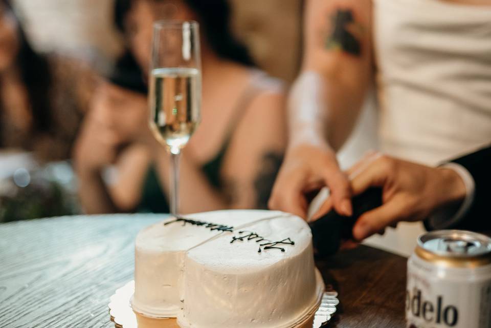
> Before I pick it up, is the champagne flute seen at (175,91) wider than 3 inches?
nope
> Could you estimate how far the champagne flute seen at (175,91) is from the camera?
808 millimeters
